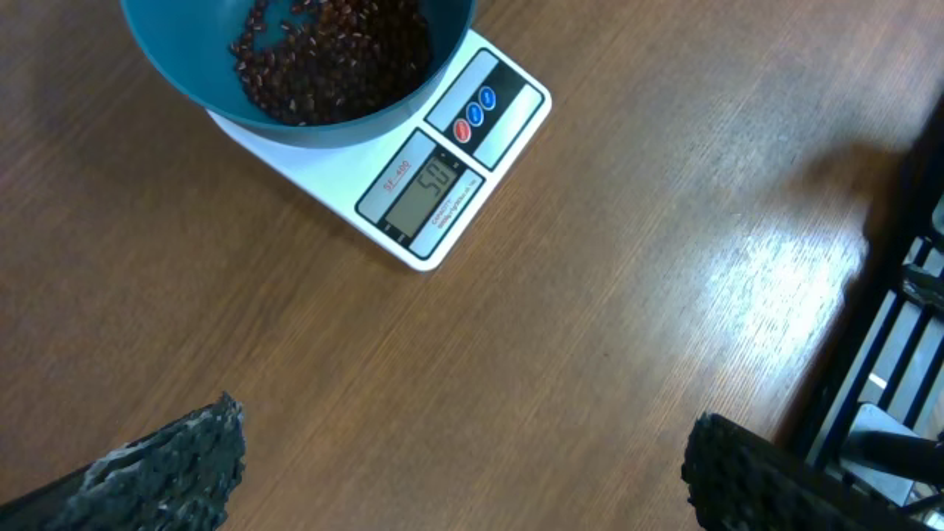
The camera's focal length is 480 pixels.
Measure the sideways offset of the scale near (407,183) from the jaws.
0.041 m to the left
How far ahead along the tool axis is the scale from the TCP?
0.223 m
